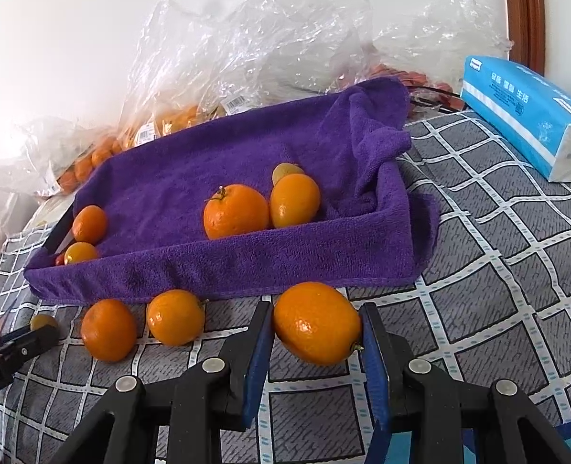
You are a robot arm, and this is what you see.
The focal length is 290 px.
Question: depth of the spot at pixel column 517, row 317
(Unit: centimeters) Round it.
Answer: 10 centimetres

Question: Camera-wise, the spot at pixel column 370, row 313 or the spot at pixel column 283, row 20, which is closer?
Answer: the spot at pixel column 370, row 313

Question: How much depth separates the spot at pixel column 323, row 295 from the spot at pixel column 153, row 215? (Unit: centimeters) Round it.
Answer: 15 centimetres

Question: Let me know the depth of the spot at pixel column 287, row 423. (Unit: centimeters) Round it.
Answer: 11 centimetres

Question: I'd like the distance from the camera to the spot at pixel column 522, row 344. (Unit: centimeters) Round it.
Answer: 9 centimetres

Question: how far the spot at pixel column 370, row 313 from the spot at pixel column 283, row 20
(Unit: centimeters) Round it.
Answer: 30 centimetres

